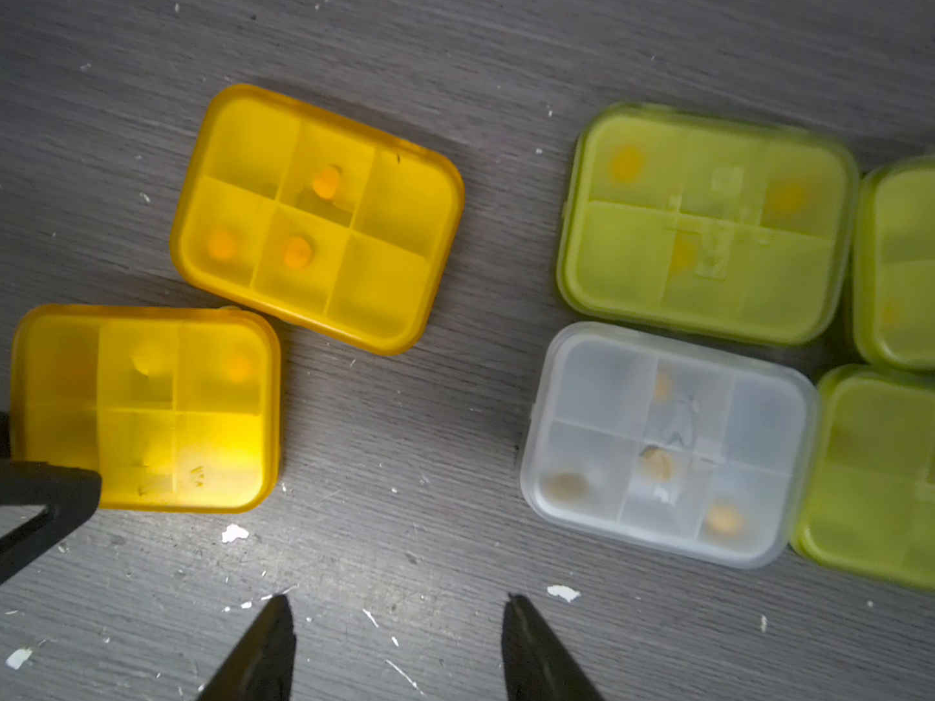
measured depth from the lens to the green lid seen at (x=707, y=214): 147 millimetres
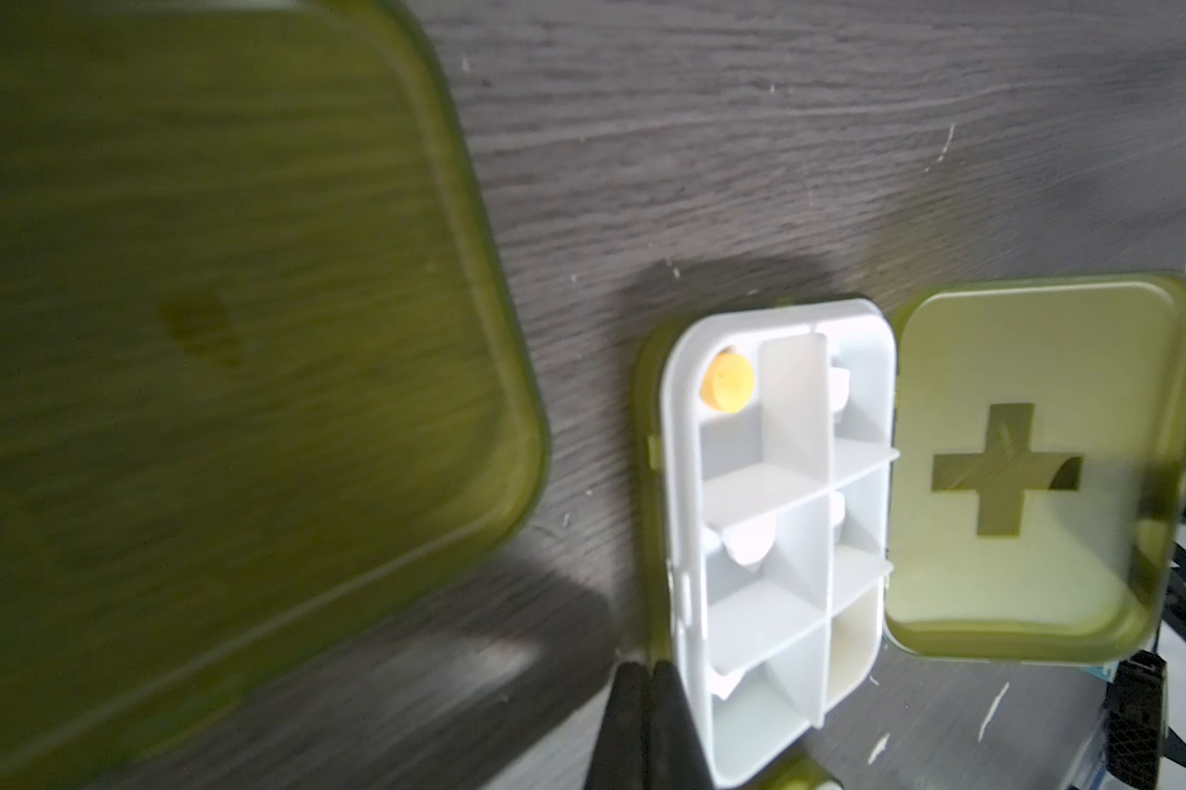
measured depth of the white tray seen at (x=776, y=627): 94 millimetres
